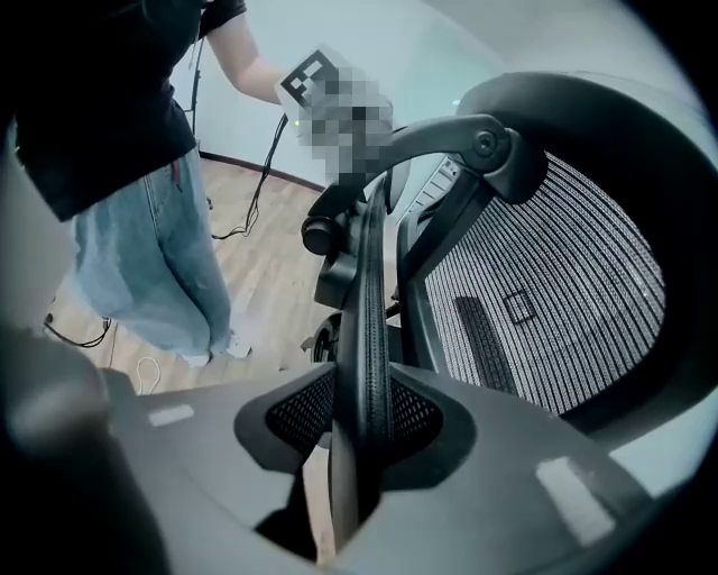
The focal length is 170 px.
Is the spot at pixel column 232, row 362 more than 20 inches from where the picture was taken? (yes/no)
yes
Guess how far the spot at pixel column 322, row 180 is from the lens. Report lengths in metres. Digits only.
1.958
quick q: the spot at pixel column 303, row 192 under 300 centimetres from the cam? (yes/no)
yes
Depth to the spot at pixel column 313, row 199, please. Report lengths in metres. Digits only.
1.954
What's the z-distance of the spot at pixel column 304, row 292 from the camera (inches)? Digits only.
47.6
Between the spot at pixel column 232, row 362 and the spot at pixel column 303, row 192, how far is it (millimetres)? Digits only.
1990
